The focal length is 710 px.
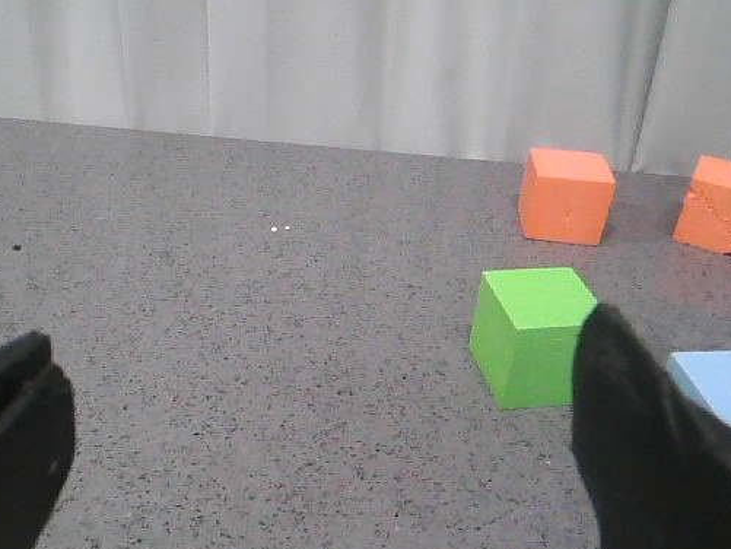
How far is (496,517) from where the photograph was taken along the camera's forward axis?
1.240 feet

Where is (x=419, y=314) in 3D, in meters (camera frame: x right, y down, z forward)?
(0.039, 0.029, 0.516)

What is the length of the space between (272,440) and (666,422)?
1.135 feet

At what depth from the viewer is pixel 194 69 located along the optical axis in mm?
719

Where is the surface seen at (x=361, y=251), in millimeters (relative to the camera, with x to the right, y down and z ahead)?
(-4, -18, 582)

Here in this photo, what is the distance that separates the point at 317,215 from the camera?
627 mm

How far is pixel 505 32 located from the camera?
0.681 metres

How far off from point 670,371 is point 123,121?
1.954 ft

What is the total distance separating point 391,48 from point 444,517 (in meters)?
0.473

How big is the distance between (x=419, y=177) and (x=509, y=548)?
16.16 inches

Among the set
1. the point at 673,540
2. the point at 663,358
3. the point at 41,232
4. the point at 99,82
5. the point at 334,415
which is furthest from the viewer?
the point at 99,82

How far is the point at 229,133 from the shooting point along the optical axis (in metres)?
0.754

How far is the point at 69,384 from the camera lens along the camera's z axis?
0.093 m

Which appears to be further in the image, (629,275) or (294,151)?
(294,151)

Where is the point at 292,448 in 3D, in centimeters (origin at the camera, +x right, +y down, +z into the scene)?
(-4.1, 9.7, 40.4)

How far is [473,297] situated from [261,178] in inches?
9.92

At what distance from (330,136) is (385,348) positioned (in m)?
0.334

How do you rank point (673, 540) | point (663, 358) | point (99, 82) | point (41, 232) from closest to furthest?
point (673, 540) → point (663, 358) → point (41, 232) → point (99, 82)

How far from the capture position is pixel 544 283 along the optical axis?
44.8cm

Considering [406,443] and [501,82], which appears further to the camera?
[501,82]

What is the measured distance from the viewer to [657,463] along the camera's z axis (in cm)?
8.5

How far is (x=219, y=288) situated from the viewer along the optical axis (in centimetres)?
52.7

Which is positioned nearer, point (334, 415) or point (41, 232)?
point (334, 415)
